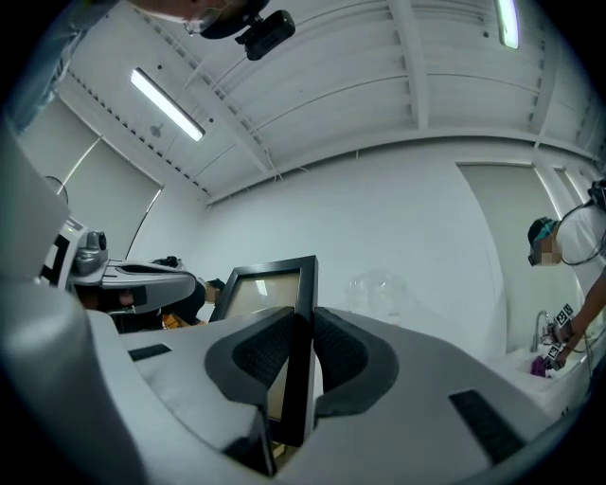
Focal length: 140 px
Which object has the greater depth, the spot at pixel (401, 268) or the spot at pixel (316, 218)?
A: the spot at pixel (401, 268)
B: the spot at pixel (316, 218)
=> B
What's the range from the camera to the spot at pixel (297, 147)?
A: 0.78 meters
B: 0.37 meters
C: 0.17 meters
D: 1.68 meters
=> D
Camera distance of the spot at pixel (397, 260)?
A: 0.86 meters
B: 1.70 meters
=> A
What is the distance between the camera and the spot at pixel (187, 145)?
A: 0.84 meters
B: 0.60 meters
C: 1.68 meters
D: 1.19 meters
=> C
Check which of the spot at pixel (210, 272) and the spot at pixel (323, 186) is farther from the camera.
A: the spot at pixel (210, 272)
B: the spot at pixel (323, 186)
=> A
